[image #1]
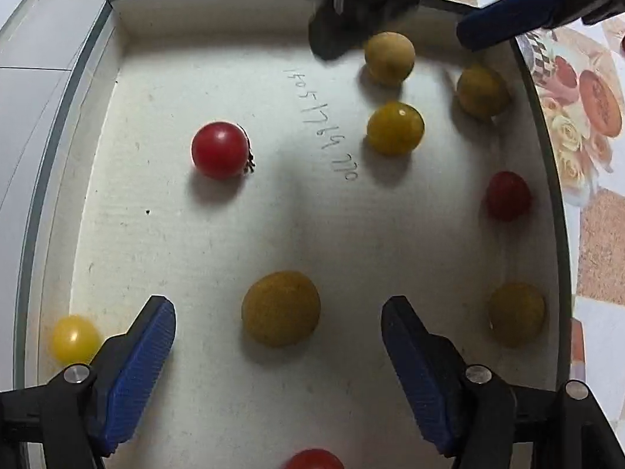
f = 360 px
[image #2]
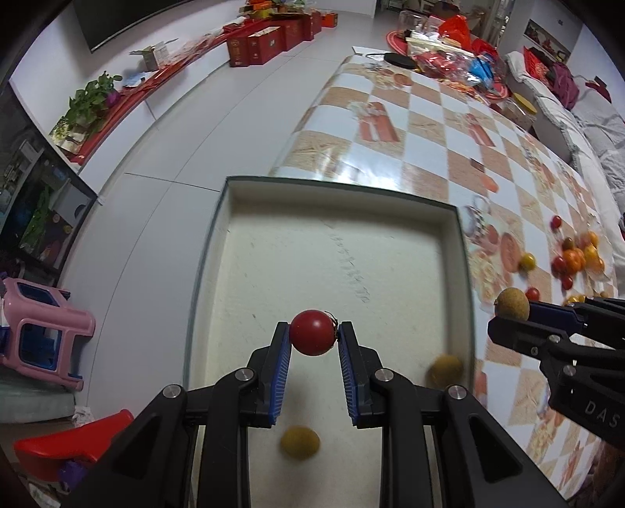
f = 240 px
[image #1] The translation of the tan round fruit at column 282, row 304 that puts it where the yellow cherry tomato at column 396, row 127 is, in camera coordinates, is 0.05 meters to the right, 0.06 meters up and 0.02 meters forward.
